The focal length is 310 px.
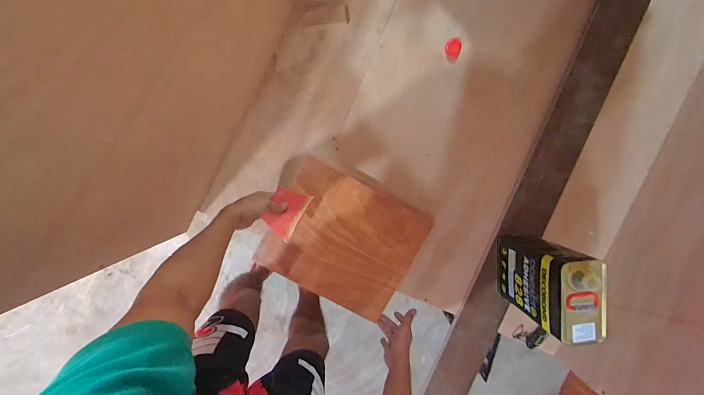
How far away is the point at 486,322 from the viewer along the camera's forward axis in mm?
835

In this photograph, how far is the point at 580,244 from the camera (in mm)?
835

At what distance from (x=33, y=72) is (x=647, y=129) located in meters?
1.223

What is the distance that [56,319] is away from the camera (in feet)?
3.940

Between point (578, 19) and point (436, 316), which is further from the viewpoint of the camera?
point (436, 316)

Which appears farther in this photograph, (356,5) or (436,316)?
(436,316)

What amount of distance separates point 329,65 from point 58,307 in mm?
1363

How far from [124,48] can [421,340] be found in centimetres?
134.2

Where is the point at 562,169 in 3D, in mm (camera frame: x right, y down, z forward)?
(548, -73, 809)

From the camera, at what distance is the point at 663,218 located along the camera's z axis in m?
0.686

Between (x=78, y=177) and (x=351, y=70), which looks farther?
(x=351, y=70)

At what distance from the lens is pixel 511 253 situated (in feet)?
2.448

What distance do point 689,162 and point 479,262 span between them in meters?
0.548

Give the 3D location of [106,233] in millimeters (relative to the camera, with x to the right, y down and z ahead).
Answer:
(-371, 54, 470)

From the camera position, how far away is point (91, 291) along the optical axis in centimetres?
119.5

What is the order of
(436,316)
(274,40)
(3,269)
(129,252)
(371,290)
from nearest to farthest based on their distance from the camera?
1. (3,269)
2. (129,252)
3. (274,40)
4. (371,290)
5. (436,316)

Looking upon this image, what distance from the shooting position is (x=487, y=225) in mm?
815

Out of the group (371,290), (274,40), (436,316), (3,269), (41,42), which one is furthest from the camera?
(436,316)

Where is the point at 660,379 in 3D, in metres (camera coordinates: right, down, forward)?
(0.644, 0.382, 0.651)

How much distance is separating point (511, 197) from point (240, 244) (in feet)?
3.142

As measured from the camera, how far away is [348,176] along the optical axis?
769 mm

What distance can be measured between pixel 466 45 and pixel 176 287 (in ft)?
2.662

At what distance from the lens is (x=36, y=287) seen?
397 millimetres
